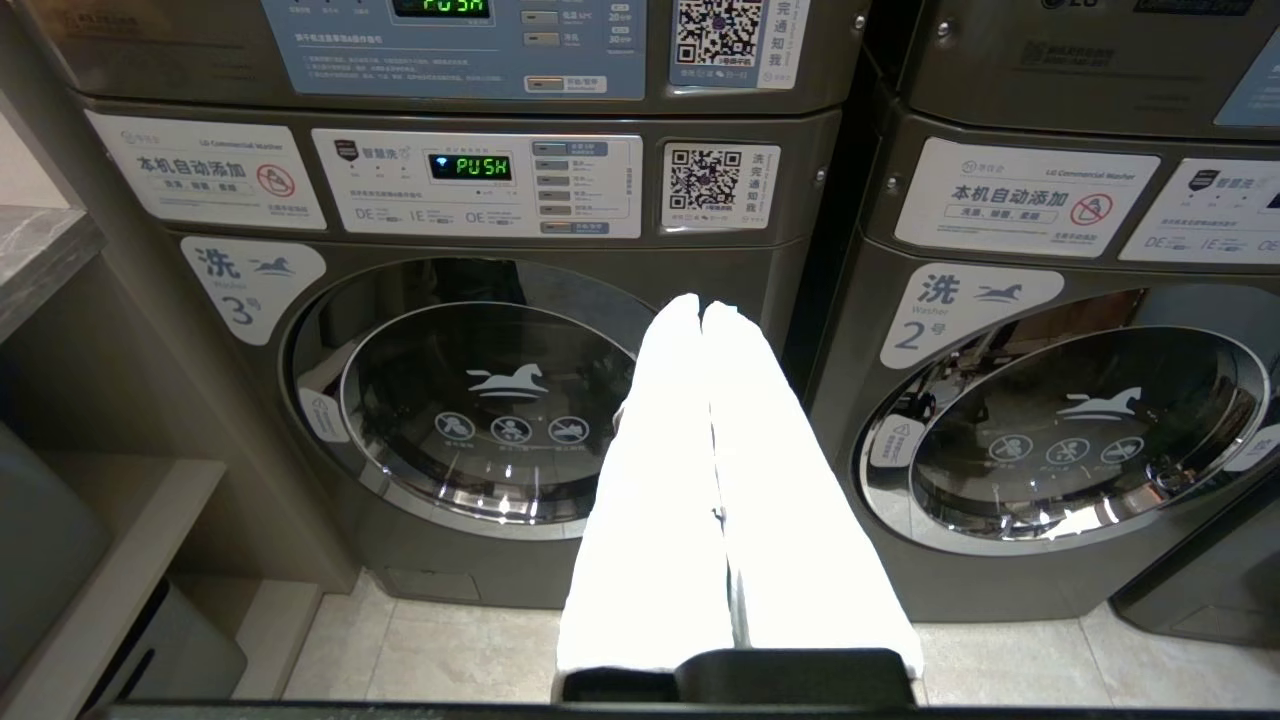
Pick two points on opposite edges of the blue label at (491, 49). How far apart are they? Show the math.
True size ≈ 28.1 cm
Endpoints: (279, 49), (644, 49)
Apparent size = 644 − 279 = 365 px
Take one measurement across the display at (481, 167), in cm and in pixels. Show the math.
True size ≈ 7.0 cm
Endpoints: (430, 166), (510, 168)
Apparent size = √((510 − 430)² + (168 − 166)²) = 80 px
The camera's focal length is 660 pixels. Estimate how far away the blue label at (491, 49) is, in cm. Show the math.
Distance from the camera = focal length × true size ÷ apparent size = 660 × 28.1 ÷ 365 = 50.8 cm
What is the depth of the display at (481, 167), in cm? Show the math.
Distance from the camera = focal length × true size ÷ apparent size = 660 × 7.0 ÷ 80 = 57.8 cm
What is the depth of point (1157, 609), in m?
1.20
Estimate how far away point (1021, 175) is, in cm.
56.4
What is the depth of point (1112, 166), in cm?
55.1
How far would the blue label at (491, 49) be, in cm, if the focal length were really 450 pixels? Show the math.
Distance from the camera = focal length × true size ÷ apparent size = 450 × 28.1 ÷ 365 = 34.6 cm
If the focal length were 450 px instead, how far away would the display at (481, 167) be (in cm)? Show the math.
Distance from the camera = focal length × true size ÷ apparent size = 450 × 7.0 ÷ 80 = 39.4 cm
